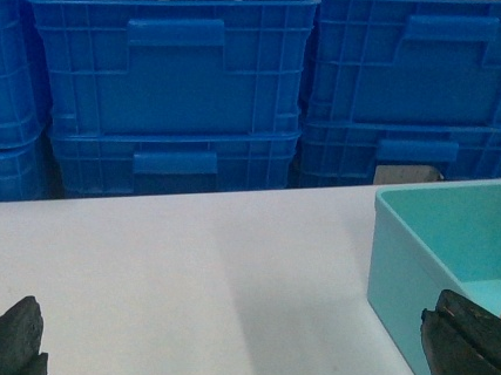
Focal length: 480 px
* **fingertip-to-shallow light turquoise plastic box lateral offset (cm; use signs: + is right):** 13.7
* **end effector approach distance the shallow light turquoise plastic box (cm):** 16.3
